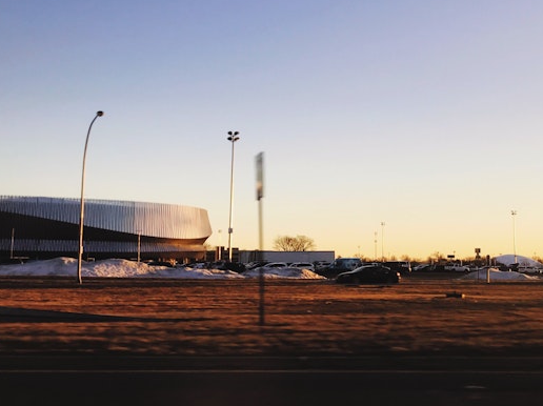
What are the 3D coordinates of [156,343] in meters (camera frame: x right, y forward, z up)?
(-2.03, 14.00, -2.50)

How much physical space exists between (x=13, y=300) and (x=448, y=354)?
74.1 feet

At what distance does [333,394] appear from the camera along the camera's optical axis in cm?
870

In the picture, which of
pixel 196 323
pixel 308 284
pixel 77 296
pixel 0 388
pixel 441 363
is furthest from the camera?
pixel 308 284

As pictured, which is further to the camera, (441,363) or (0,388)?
(441,363)

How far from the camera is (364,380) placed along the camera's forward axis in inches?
385

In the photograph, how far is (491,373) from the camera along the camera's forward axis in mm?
10240

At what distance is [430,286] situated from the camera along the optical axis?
47050mm

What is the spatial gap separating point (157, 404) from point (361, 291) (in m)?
32.3

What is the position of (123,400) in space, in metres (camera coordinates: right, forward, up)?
(-1.56, 8.45, -2.10)

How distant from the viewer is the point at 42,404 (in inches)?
324

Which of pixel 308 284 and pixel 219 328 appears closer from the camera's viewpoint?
pixel 219 328

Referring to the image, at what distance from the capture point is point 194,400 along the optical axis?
8424mm

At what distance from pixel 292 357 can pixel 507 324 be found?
8117mm

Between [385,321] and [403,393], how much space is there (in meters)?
10.5

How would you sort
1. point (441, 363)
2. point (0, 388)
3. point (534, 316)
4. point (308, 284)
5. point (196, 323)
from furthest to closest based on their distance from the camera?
point (308, 284)
point (534, 316)
point (196, 323)
point (441, 363)
point (0, 388)

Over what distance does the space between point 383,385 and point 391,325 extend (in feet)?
28.3

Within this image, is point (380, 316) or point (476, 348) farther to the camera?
point (380, 316)

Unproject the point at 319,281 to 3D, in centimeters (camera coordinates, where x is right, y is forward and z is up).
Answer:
(381, 5993, -615)

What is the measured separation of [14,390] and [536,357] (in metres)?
7.76

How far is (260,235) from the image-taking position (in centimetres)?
1678

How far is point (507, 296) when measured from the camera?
35459mm

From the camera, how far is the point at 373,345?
542 inches
